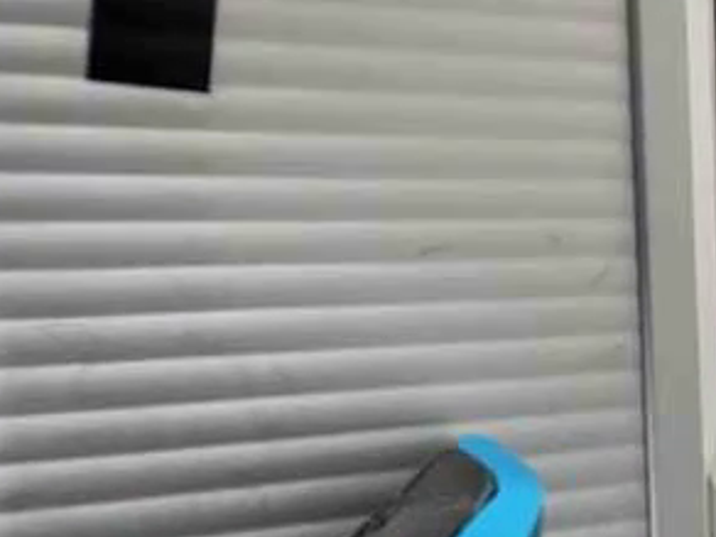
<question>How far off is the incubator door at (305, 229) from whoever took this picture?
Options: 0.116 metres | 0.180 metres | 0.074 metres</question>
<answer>0.180 metres</answer>
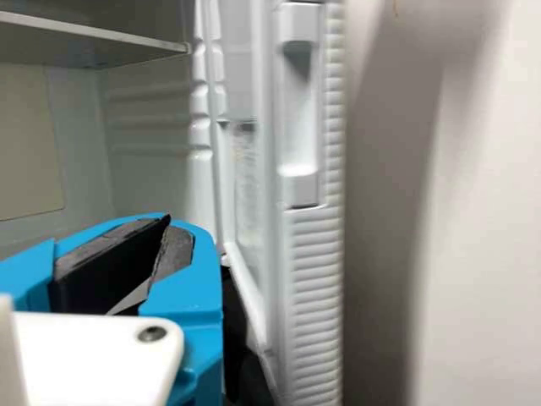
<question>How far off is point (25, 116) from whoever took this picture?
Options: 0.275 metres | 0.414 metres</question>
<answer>0.275 metres</answer>
